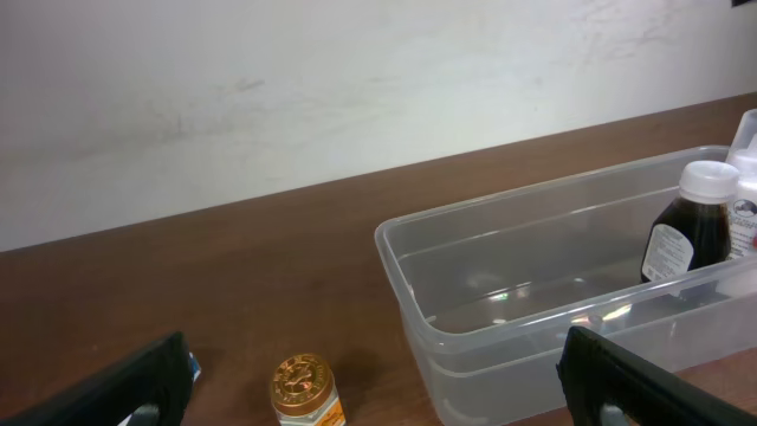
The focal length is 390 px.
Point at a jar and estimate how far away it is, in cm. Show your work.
Pixel: (305, 402)
Endpoints: (272, 403), (333, 386)
Size in the image = √((333 - 272)² + (403 - 386)²) = 63 px
True size ≈ 3.8 cm
Depth = focal length × true size / size in the image = 390 × 3.8 / 63 = 23.5 cm
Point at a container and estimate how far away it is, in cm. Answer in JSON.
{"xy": [511, 264], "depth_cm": 34.0}
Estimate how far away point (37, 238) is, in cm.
57.4
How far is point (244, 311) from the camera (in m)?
0.380
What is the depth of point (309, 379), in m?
0.237
